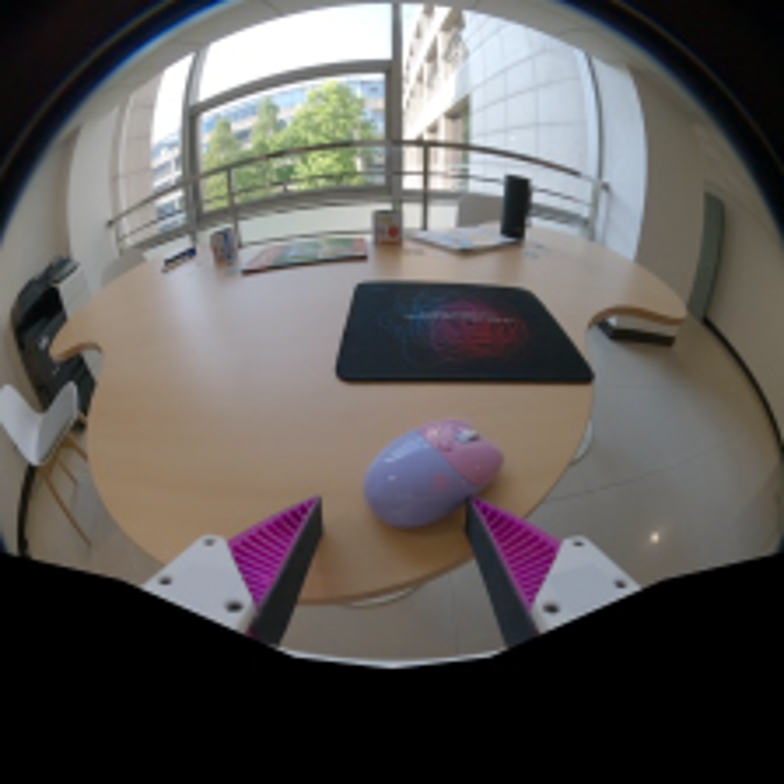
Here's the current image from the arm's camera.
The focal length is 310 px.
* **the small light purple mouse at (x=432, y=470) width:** 53 mm
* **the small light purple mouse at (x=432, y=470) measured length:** 79 mm
